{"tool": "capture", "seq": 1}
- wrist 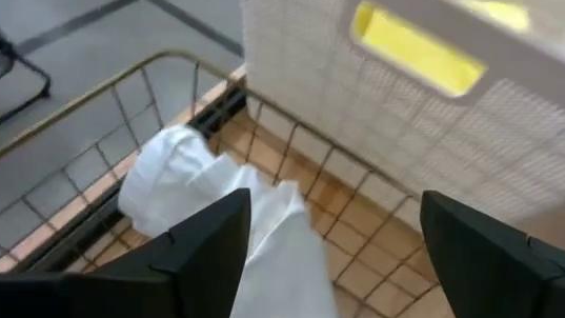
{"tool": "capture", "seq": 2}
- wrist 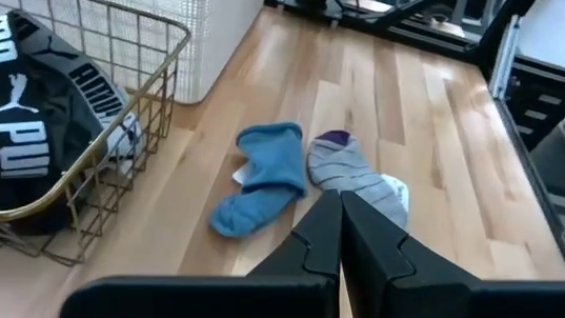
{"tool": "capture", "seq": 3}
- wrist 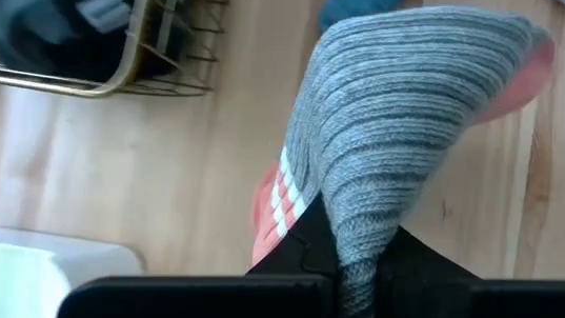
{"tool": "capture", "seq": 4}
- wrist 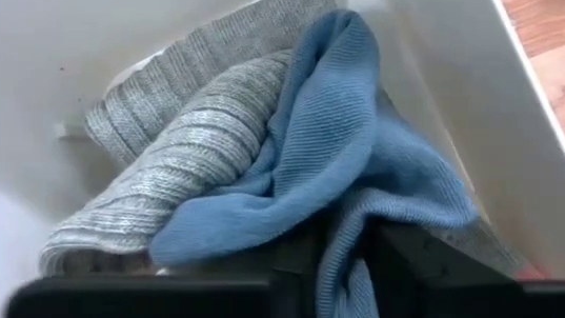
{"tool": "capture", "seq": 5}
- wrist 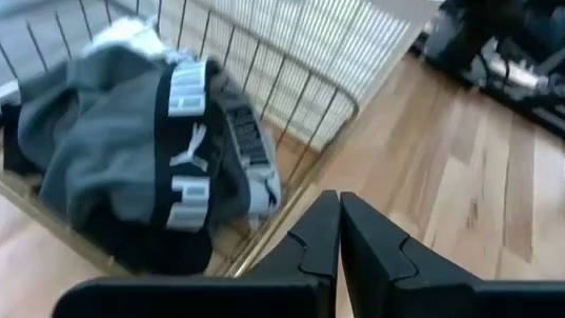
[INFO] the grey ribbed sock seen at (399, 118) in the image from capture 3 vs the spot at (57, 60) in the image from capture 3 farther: the spot at (57, 60) in the image from capture 3
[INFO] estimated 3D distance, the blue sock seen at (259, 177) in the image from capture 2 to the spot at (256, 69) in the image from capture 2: 24 centimetres
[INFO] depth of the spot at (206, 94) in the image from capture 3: 30 centimetres
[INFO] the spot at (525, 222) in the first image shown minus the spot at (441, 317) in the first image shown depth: -5 centimetres
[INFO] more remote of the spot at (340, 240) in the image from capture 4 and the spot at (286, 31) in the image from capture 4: the spot at (286, 31) in the image from capture 4
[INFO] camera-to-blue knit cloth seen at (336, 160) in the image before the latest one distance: 8 centimetres
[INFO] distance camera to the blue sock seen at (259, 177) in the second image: 32 centimetres
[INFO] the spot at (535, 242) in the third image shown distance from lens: 22 centimetres
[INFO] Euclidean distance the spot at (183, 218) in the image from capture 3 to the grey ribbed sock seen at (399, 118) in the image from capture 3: 25 centimetres
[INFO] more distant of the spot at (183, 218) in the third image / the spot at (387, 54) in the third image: the spot at (183, 218) in the third image
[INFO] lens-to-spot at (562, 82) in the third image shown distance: 23 centimetres
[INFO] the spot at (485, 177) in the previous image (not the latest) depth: 11 centimetres
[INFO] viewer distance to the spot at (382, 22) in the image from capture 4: 12 centimetres
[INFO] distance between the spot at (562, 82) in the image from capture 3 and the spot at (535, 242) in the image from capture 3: 12 centimetres
